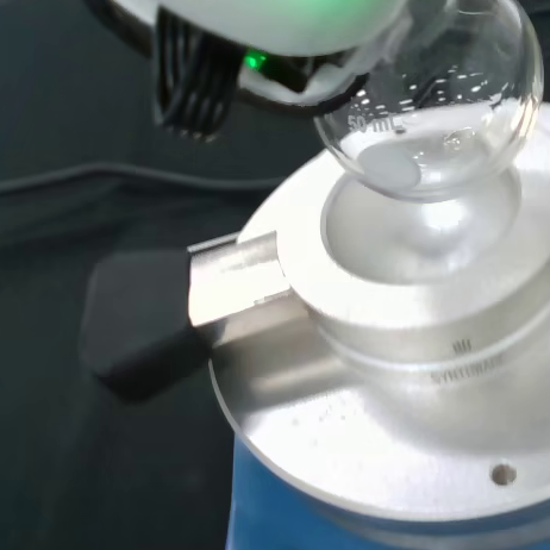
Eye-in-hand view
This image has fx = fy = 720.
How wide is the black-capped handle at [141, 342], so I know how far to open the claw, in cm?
2.9 centimetres

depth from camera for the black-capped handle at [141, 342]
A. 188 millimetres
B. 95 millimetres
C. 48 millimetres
A

